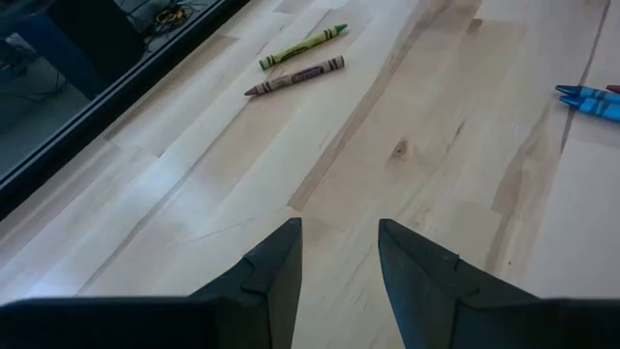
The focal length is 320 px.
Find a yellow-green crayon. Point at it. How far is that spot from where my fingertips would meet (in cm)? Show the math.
Where the fingertips would meet: pixel (341, 232), depth ≈ 11.0 cm
Yellow-green crayon: pixel (330, 33), depth ≈ 30.1 cm
Ahead = object depth - fingertip depth = 30.1 - 11.0 = 19.1 cm
Right of the fingertips ≈ 0.7 cm
Down from the fingertips ≈ -15.8 cm
Distance = √(ahead² + right² + down²) = √(19.1² + 0.7² + (-15.8)²) = 24.8 cm
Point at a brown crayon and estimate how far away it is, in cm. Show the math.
Pixel: (332, 64)
Opposite edges: (244, 94), (343, 61)
Apparent size = √((343 - 244)² + (94 - 61)²) = 104 px
Physical size ≈ 9.2 cm
Depth = focal length × physical size / apparent size = 320 × 9.2 / 104 = 28.3 cm
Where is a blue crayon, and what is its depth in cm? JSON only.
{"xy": [579, 91], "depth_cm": 18.9}
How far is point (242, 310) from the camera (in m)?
0.04
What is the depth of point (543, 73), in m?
0.21
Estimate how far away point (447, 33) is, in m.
0.26
